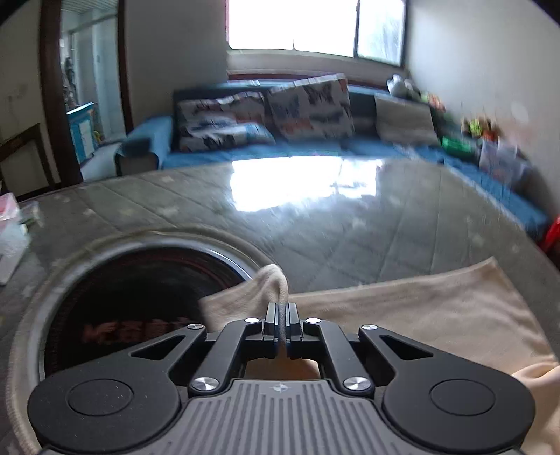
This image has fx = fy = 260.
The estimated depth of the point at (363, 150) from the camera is 156 centimeters.
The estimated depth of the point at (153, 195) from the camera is 37 centimeters.
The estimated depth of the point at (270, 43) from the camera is 203 centimeters.
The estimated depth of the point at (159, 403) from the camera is 5 centimeters.
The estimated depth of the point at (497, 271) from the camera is 24 centimeters.
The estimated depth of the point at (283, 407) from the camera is 5 centimeters.
